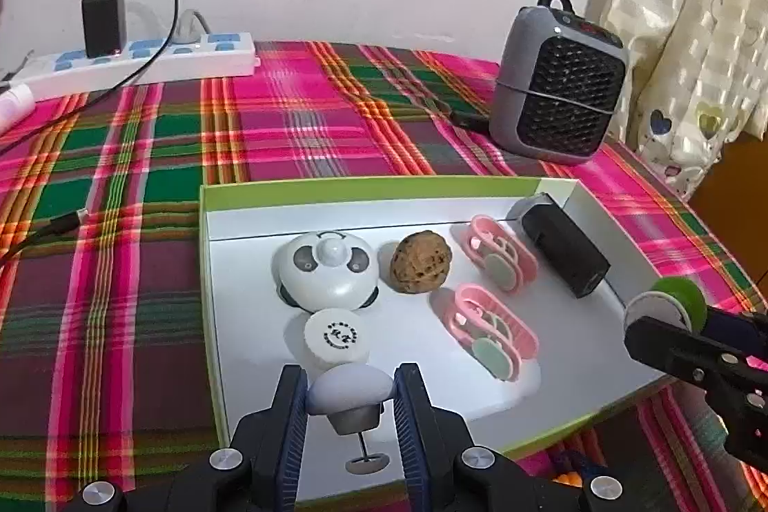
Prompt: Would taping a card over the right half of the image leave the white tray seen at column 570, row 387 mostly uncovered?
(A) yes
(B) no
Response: B

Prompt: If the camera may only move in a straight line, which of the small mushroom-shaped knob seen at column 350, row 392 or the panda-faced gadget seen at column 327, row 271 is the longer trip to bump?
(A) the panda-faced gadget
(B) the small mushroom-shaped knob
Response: A

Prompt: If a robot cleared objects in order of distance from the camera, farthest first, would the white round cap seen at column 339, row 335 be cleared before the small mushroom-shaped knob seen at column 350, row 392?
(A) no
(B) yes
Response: B

